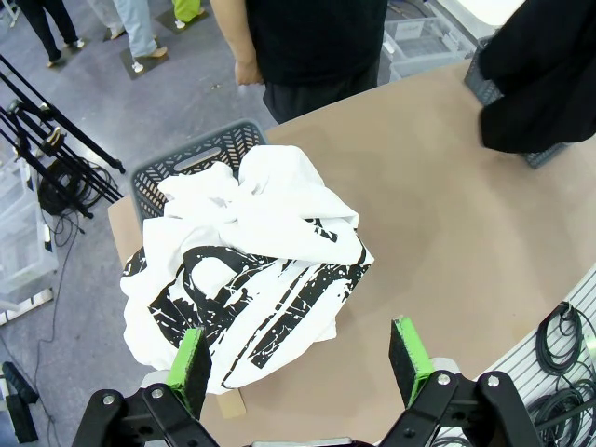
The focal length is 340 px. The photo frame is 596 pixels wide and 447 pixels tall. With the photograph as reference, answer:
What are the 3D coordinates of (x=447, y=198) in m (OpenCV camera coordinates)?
(0.285, -0.049, 0.596)

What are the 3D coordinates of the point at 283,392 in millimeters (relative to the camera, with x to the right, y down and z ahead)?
(-22, 267, 492)

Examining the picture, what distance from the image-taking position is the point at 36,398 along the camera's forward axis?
1.213 meters

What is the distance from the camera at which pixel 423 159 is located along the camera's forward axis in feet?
2.044

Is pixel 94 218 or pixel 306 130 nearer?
pixel 306 130

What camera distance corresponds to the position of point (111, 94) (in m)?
1.813

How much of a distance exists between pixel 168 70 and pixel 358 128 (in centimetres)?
170.9

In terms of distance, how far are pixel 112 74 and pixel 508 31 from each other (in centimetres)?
228.1

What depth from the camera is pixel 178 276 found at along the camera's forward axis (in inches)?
13.69

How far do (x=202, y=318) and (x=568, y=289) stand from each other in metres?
0.693

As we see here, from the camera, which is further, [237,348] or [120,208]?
[120,208]

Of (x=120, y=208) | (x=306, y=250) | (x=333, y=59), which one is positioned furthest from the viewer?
(x=333, y=59)

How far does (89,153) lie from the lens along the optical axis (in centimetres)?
170.5

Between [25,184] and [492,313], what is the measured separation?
213.8 cm

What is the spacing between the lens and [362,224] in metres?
0.580

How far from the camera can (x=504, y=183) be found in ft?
1.987

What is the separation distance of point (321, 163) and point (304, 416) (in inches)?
17.53

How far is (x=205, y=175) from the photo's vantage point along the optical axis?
1.599 ft

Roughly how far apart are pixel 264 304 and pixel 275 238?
0.075m

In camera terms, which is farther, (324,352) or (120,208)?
(120,208)

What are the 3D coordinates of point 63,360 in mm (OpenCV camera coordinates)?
(-1163, 678, 1298)

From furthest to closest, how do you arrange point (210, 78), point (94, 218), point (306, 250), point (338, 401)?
point (210, 78) > point (94, 218) > point (338, 401) > point (306, 250)

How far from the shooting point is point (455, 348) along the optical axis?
0.507 meters
